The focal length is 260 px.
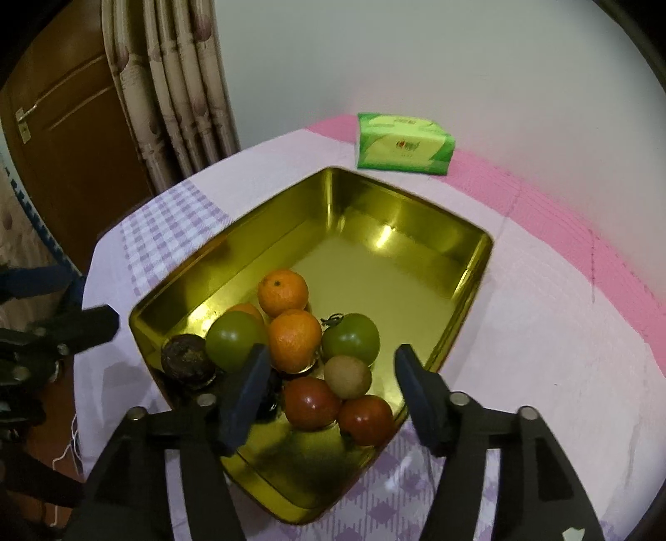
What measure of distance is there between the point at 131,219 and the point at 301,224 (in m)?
0.28

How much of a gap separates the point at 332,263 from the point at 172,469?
0.696ft

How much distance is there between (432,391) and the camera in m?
0.08

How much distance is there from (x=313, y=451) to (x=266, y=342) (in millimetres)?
75

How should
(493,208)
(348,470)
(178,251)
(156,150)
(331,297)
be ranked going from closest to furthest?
(348,470) → (331,297) → (178,251) → (493,208) → (156,150)

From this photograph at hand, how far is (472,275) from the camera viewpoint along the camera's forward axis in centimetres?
19.2

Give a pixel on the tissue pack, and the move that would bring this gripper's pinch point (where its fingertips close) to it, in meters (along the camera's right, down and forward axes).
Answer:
[404,144], offset (0.093, -0.216, 0.162)

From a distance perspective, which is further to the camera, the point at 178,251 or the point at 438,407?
the point at 178,251

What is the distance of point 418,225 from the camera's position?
0.22 metres

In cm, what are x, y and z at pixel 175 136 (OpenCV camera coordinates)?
(-61.1, -56.5, 74.0)

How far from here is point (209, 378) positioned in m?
0.15

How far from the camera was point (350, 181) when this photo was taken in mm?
238

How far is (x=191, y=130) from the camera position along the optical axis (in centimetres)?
78.2

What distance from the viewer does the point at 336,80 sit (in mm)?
462

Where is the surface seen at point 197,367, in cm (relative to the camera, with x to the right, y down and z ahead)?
(-8.7, 5.6, 14.4)

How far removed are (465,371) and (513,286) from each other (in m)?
0.11

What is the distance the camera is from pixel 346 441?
5.30 inches

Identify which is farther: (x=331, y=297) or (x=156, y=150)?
(x=156, y=150)
